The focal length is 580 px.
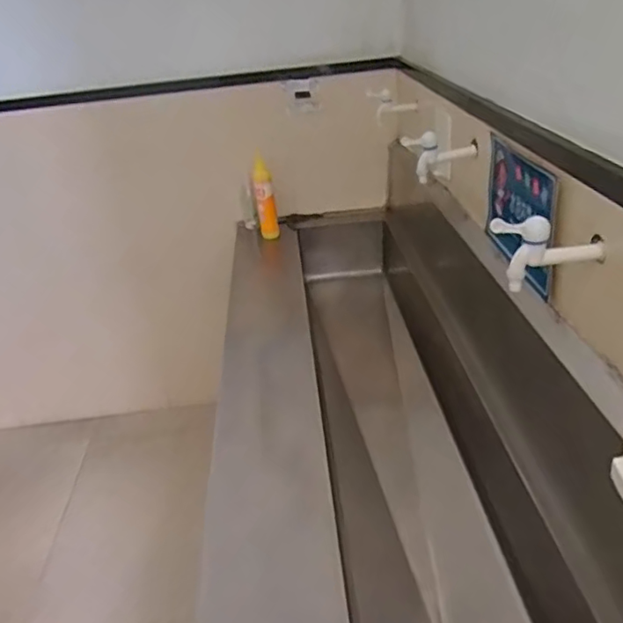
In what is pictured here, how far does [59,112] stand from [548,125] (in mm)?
1732

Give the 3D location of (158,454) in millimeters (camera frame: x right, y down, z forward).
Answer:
(-570, 534, 2173)

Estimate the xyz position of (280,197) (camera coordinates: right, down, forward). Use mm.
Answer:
(-105, -383, 1956)

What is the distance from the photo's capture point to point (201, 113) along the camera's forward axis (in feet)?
6.639

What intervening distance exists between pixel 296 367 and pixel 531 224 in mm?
624

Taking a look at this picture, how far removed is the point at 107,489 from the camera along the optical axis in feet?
6.547

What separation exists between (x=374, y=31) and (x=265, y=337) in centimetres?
97.9

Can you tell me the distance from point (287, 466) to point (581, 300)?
0.515m

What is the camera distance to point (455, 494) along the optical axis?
4.009 ft

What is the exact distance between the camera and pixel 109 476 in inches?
81.59

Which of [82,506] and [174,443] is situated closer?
[82,506]

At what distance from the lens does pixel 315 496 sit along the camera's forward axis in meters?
0.902

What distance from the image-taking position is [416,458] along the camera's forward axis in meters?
1.334

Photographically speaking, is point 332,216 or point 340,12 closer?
point 340,12

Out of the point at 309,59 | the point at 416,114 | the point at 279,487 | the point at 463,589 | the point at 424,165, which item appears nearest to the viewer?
the point at 279,487

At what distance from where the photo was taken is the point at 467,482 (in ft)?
4.035

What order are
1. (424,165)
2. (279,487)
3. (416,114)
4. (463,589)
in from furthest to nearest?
(416,114) → (424,165) → (463,589) → (279,487)

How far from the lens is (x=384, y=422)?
4.797ft

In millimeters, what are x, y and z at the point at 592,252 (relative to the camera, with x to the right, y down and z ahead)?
(352, -73, 727)

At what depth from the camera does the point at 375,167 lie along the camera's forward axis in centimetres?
186.5

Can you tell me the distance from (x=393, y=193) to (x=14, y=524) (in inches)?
63.75

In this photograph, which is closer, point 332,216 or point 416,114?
point 416,114

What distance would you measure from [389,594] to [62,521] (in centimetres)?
123.4
